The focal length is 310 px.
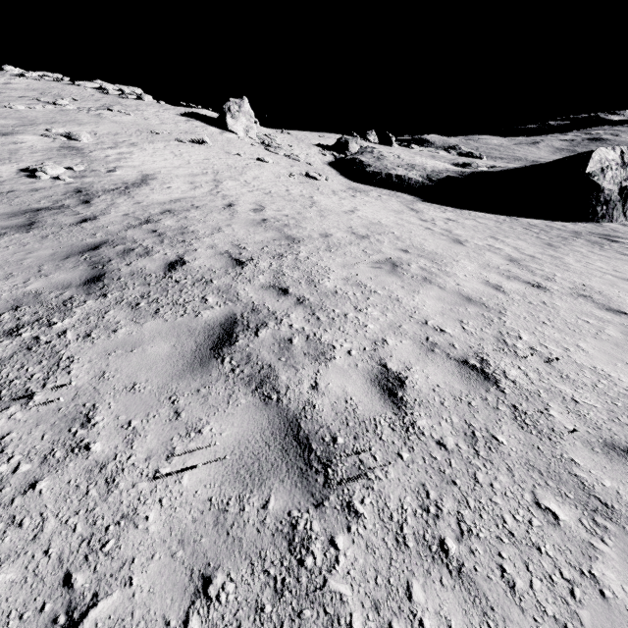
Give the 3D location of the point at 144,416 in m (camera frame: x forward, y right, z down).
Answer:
(2.61, -1.41, 0.85)

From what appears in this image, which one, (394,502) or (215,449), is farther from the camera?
(215,449)

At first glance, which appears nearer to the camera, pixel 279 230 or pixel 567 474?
pixel 567 474

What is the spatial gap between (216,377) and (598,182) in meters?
29.8

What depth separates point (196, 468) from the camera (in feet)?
7.39

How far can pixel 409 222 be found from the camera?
12.0 metres

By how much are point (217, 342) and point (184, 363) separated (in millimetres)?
444

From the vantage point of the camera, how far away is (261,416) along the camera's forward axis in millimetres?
2695

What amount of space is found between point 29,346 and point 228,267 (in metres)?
2.83

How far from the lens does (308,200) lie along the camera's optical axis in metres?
13.3

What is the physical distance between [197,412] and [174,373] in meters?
0.60

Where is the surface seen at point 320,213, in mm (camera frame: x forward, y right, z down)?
(10914, 222, -3496)

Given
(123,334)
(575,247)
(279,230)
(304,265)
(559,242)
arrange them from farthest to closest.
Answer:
(559,242), (575,247), (279,230), (304,265), (123,334)

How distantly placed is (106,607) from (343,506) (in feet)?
4.47

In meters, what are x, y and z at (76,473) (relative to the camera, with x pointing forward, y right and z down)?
(2.16, -1.64, 1.10)

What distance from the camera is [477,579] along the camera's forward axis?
70.8 inches

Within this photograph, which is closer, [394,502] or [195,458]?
[394,502]

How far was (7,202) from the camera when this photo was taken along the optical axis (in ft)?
28.0

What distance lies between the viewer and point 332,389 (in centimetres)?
304

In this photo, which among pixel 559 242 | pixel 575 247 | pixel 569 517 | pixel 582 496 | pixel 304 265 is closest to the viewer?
pixel 569 517

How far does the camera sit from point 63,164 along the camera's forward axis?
12703 millimetres

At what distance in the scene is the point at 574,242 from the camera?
520 inches

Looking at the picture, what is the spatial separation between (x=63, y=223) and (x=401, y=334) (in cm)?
806
